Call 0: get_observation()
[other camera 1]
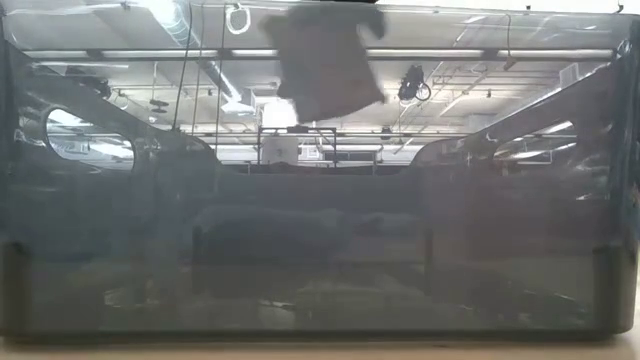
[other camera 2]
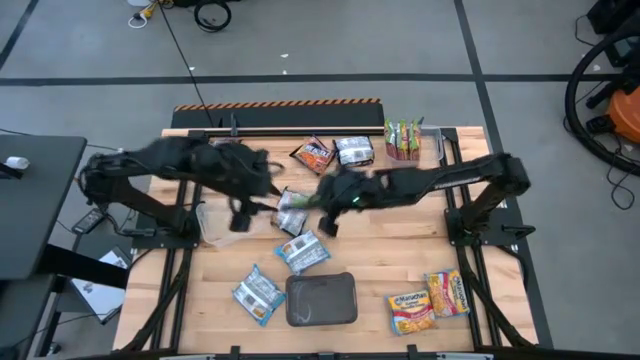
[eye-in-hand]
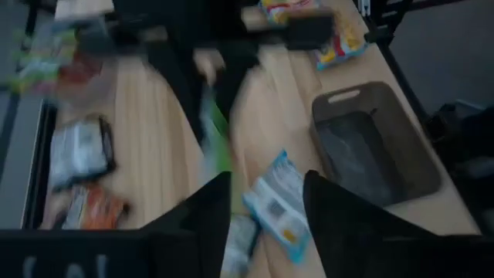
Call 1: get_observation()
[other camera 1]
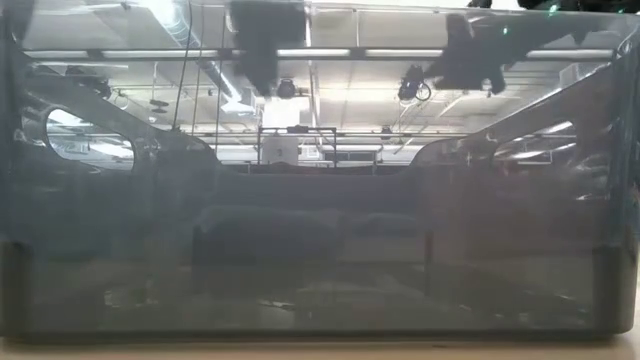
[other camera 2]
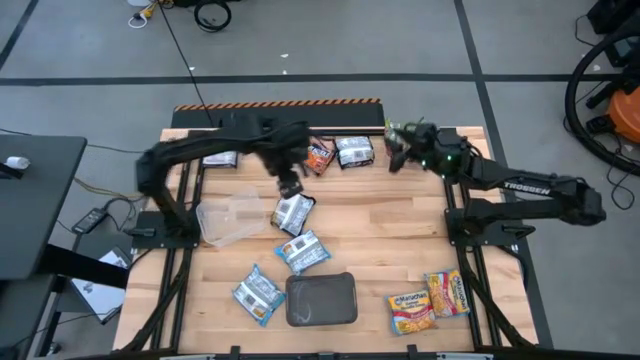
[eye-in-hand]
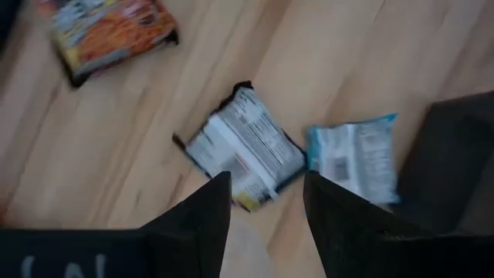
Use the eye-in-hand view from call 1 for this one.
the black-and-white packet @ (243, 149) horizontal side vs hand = Left
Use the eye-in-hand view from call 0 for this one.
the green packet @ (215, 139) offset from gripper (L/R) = Left: 34 mm
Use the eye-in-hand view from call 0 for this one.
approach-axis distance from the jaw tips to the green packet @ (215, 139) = 72 mm
